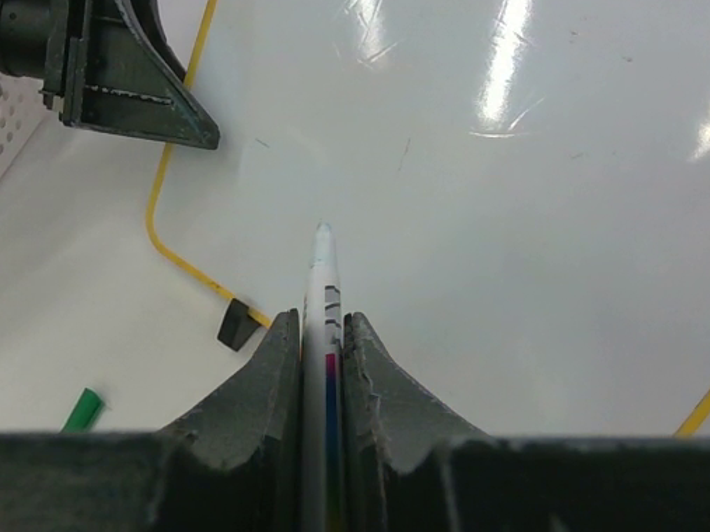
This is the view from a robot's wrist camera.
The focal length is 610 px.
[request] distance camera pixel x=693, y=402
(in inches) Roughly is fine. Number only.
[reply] 11
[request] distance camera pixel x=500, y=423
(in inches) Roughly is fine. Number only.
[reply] 13
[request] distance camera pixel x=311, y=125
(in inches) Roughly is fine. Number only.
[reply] 14
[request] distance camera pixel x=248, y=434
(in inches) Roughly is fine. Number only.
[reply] 3
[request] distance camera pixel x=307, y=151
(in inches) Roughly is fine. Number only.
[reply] 14
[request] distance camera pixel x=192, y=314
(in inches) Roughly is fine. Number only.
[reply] 17
